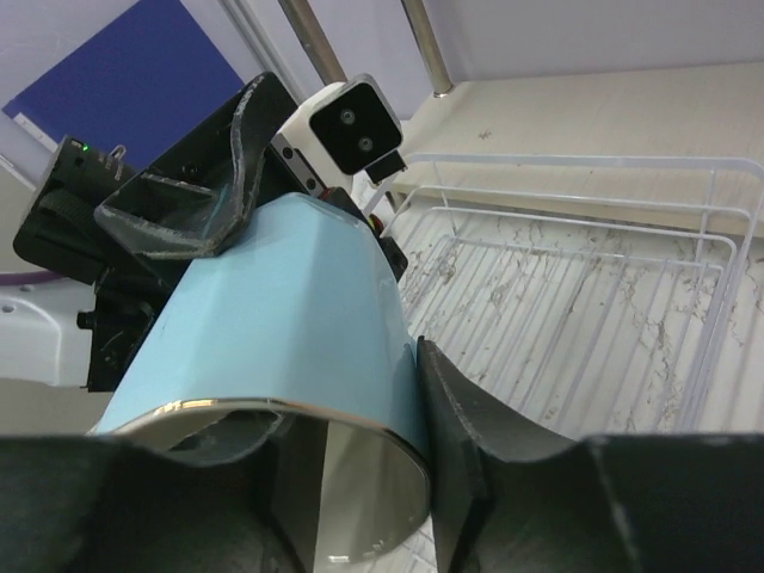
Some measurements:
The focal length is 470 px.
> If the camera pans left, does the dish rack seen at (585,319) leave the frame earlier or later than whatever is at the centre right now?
earlier
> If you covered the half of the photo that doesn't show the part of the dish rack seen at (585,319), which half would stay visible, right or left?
right
